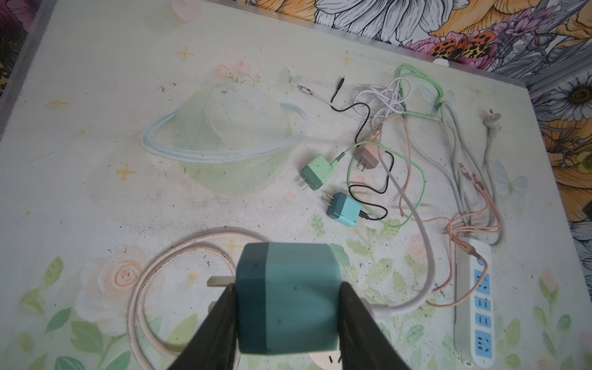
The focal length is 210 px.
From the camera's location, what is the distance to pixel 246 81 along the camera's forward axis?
1.270ft

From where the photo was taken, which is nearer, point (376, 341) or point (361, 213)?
point (376, 341)

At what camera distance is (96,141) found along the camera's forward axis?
303 millimetres

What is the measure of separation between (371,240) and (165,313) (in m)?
0.329

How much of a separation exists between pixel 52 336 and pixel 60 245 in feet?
0.319

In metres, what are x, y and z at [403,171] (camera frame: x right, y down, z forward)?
(0.234, -0.013, 0.424)

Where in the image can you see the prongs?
(219, 281)

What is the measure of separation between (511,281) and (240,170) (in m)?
0.576

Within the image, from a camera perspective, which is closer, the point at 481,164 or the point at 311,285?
the point at 311,285

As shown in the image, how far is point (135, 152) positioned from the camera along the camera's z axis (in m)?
0.312

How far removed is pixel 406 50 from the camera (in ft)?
1.757

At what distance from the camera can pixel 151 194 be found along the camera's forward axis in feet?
0.996

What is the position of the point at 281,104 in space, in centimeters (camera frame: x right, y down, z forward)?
(-1.4, -12.9, 39.3)

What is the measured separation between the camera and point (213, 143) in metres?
0.344

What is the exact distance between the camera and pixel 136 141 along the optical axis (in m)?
0.316

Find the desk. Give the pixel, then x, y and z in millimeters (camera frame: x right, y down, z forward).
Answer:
(80, 192), at (-284, 19, 283)

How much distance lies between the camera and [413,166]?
0.433m

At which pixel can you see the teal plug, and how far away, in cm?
[285,301], 8.2 cm

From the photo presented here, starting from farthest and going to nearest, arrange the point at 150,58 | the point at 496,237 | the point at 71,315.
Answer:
1. the point at 496,237
2. the point at 150,58
3. the point at 71,315

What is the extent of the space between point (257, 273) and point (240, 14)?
1.615 ft
